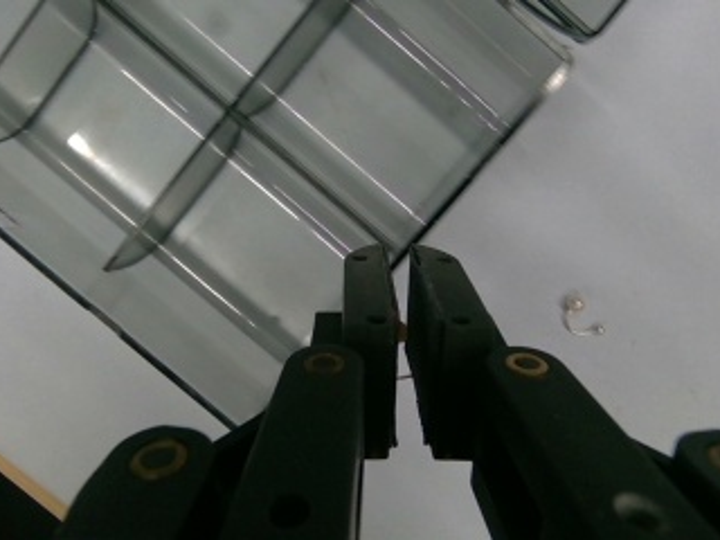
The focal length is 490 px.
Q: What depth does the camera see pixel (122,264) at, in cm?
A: Close to 16.6cm.
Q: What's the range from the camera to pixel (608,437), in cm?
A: Roughly 5.5cm from the viewpoint.
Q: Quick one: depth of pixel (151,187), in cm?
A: 16.2cm or so.
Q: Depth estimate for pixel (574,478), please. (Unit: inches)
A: 2.0in, roughly.
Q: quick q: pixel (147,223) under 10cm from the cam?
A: no
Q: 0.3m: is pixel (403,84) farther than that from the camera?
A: no
